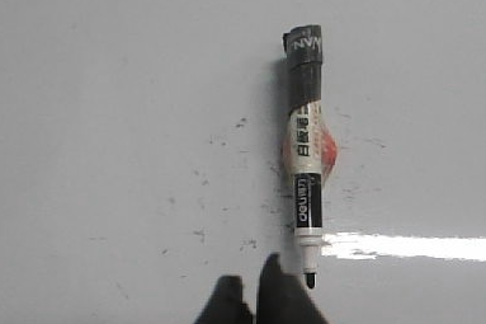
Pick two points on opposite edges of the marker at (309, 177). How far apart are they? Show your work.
True size: about 13.6 cm
Edges: (309, 26), (309, 287)
Size in the image = 287 - 26 = 261 px
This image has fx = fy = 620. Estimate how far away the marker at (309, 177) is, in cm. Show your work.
Distance from the camera = focal length * true size / size in the image = 620 * 13.6 / 261 = 32.3 cm
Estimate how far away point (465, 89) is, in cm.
35.1
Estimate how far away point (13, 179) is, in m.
0.348
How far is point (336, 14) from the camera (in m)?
0.360
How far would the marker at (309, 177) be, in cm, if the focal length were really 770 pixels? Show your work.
Distance from the camera = focal length * true size / size in the image = 770 * 13.6 / 261 = 40.1 cm
